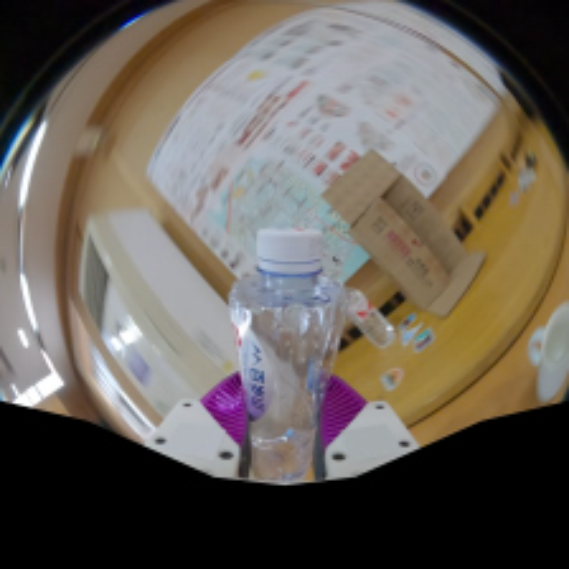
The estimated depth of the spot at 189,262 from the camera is 88.9 cm.
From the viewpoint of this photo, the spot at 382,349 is 55.0 cm away.
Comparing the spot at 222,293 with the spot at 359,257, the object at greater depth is the spot at 222,293.
